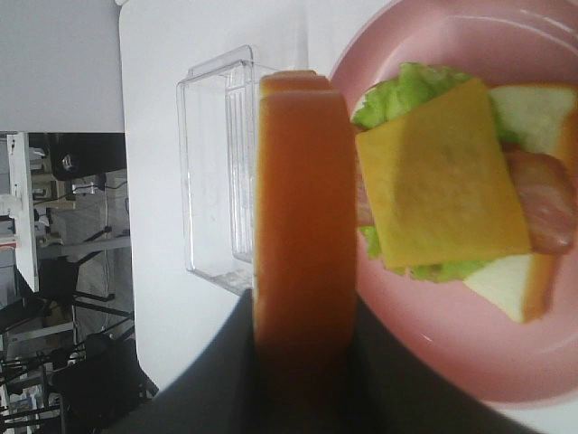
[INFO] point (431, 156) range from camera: 0.226 m
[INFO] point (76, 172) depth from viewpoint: 1.439 m
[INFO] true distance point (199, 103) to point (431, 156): 0.308 m
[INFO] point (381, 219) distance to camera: 0.253 m
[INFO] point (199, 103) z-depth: 0.474 m
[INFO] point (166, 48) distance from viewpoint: 0.572 m
